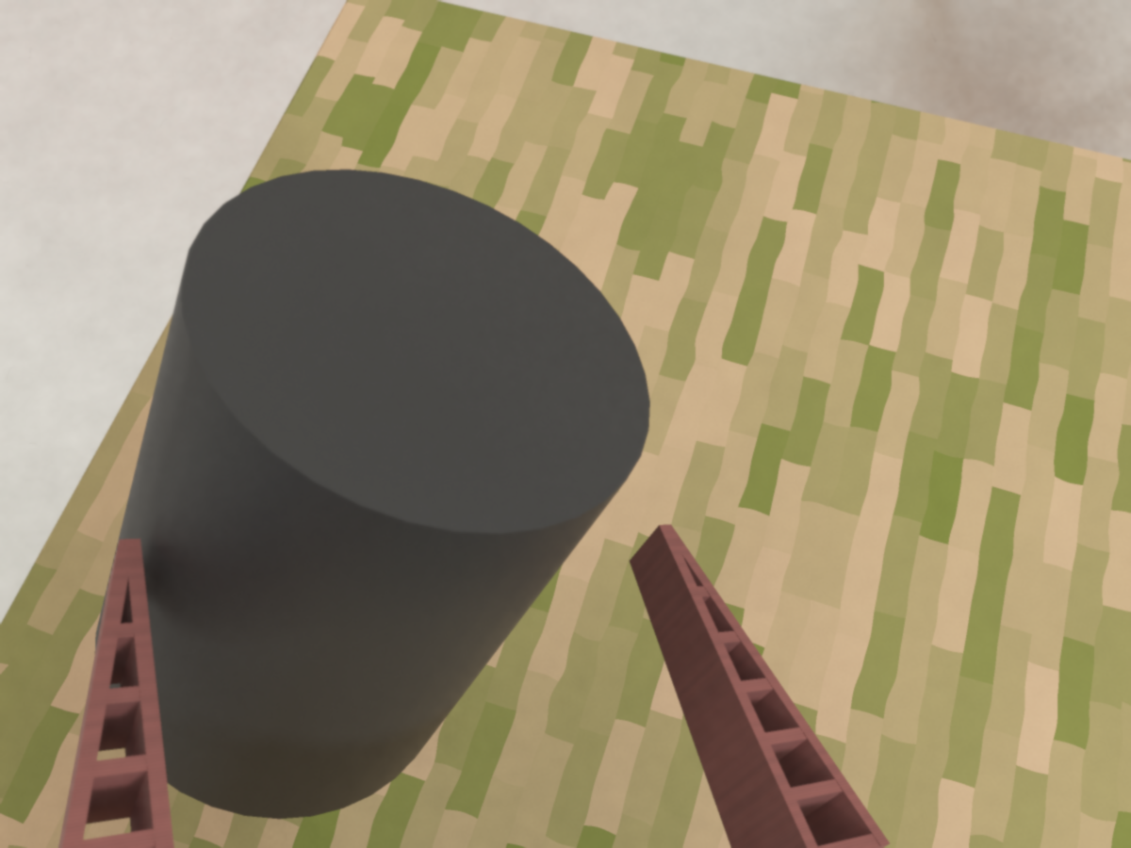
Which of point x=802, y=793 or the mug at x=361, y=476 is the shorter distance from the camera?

the mug at x=361, y=476

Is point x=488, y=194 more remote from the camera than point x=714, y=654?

yes

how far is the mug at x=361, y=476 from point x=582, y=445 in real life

~3.8 centimetres

